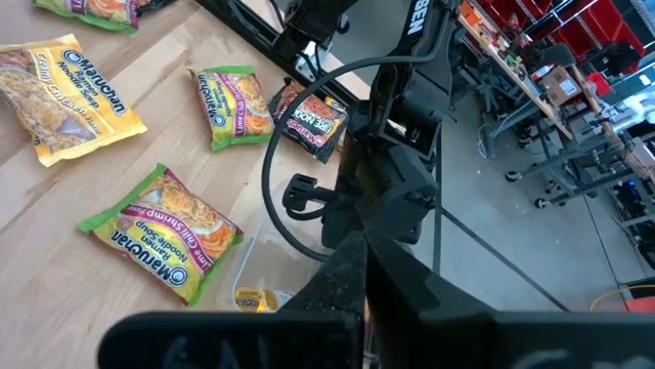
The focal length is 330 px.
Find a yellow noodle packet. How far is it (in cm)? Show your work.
Position in the image: (76, 117)
Edges: (33, 42), (95, 148)
Apparent size = √((95 − 33)² + (148 − 42)²) = 123 px
True size ≈ 14.3 cm
Distance = focal length × true size / apparent size = 330 × 14.3 / 123 = 38.4 cm
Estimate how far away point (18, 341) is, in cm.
29.7
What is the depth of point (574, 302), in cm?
321.2
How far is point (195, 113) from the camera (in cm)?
52.0
